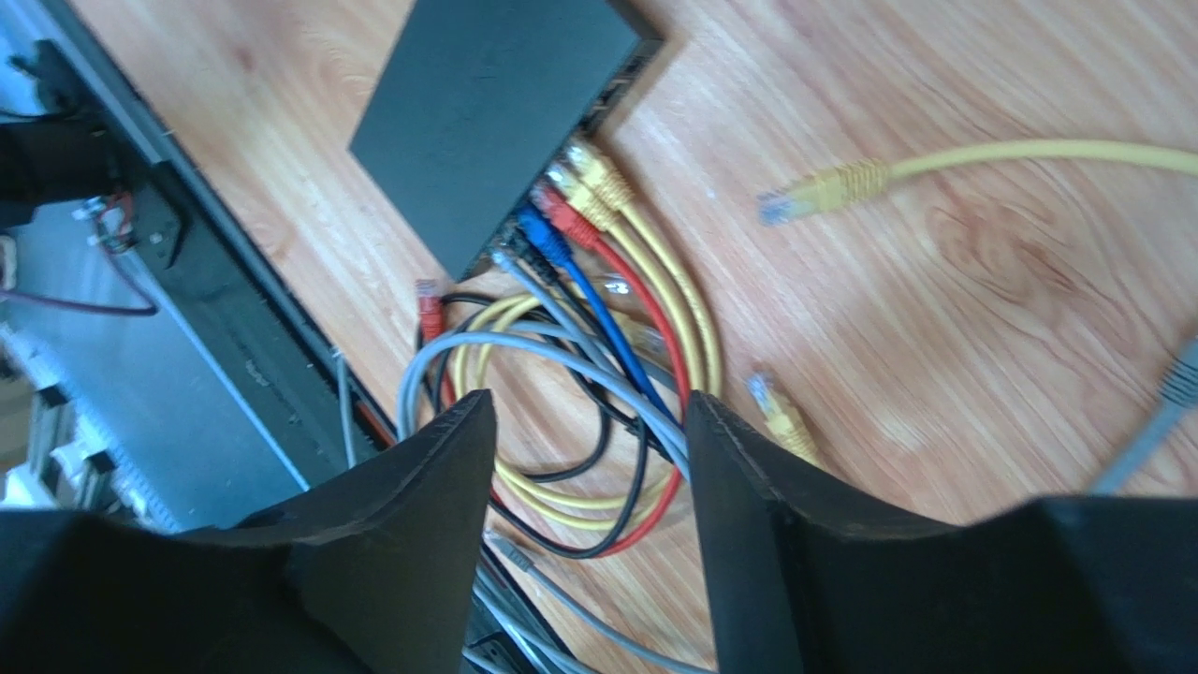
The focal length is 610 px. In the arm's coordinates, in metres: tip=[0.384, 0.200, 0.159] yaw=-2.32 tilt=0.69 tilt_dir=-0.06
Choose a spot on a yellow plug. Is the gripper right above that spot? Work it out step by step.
Yellow plug: pixel (783, 419)
Going straight down, the gripper lands at: (743, 269)
Gap right in the picture ≈ 0.026 m
Gap up in the picture ≈ -0.065 m
Picture right, in the arm's axes = (cos(yaw), sin(yaw)) = (cos(-2.32), sin(-2.32)) = (-0.681, -0.732)
Picture up, in the arm's axes = (-sin(yaw), cos(yaw)) = (0.732, -0.681)
Move = gap right × picture right + gap up × picture up = 0.026 × (-0.681, -0.732) + (-0.065) × (0.732, -0.681) = (-0.065, 0.025) m
New position = tip + move = (0.384, 0.200) + (-0.065, 0.025) = (0.319, 0.225) m
Length of the move = √((-0.065)² + 0.025²) = 0.070 m
Lined up (within 0.02 m)? 0.070 ≥ 0.02, so no
